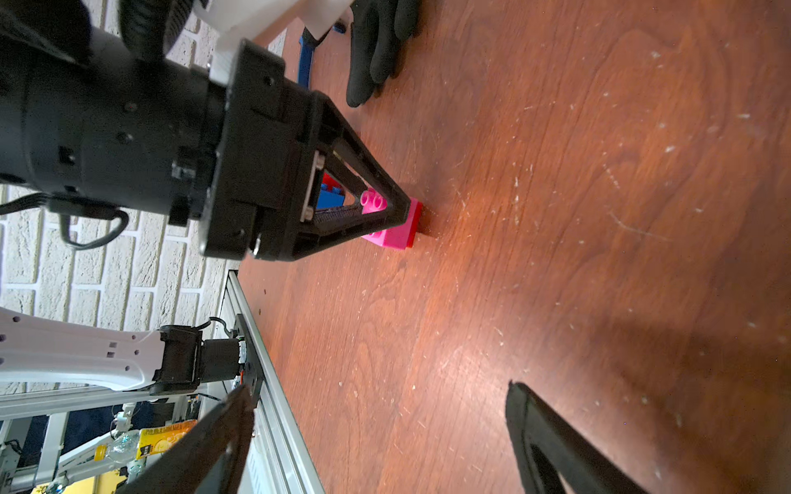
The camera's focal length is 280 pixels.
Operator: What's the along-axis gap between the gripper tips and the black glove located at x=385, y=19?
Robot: Looks like 22 cm.
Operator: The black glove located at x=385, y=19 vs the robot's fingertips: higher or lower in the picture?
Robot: The black glove located at x=385, y=19 is higher in the picture.
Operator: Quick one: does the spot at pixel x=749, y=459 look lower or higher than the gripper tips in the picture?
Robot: The spot at pixel x=749, y=459 is lower in the picture.
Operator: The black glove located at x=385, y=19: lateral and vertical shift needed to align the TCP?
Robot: Roughly 0 cm right and 14 cm up.
